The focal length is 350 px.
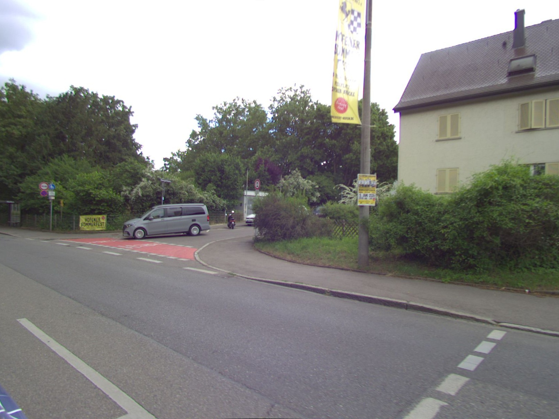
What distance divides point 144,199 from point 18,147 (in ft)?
62.1

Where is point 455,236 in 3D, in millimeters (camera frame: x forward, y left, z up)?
(8426, -4118, -616)

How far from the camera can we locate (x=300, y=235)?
14026 mm

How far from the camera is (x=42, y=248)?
1644cm

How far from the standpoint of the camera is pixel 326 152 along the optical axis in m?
54.2

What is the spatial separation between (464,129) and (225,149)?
53.6 meters

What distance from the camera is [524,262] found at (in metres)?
8.05

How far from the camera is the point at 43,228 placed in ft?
88.3

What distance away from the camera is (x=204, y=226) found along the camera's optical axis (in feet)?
70.0

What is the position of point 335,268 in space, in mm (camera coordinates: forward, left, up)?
(10155, -1592, -1649)

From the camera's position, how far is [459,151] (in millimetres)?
19063

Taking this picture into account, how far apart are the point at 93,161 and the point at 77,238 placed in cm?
1345

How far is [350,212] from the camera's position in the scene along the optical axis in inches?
921

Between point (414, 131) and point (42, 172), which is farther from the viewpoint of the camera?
point (42, 172)

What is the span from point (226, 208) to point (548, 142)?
22.1 meters

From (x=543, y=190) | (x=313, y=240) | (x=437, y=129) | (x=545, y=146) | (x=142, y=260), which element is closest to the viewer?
(x=543, y=190)

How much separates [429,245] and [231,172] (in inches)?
927

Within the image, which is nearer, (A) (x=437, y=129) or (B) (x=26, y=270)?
(B) (x=26, y=270)

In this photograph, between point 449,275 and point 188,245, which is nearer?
point 449,275

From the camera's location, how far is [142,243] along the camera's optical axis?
61.3 feet

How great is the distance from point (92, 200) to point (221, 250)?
13.9 metres

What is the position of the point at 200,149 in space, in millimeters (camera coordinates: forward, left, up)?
(67041, 15450, 11222)

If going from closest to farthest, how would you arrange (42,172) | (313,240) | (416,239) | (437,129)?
(416,239), (313,240), (437,129), (42,172)
